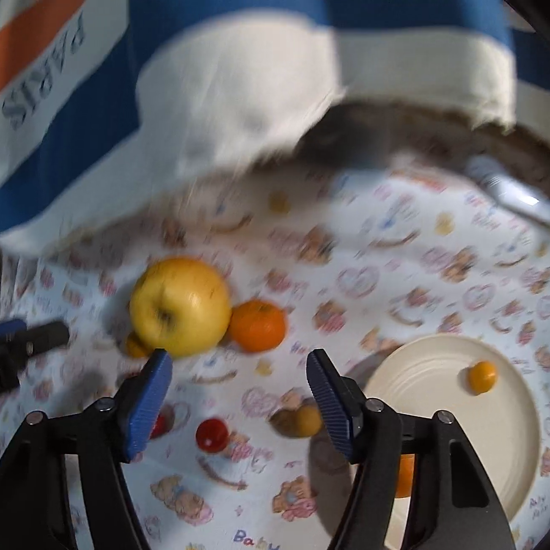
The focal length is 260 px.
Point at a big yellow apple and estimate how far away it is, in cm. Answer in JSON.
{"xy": [179, 306], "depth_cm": 18.6}
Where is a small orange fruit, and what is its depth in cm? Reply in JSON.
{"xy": [134, 346], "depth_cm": 22.3}
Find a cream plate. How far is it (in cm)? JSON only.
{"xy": [421, 379], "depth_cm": 16.7}
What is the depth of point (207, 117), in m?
0.066
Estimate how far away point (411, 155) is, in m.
0.194
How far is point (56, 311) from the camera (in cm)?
32.9
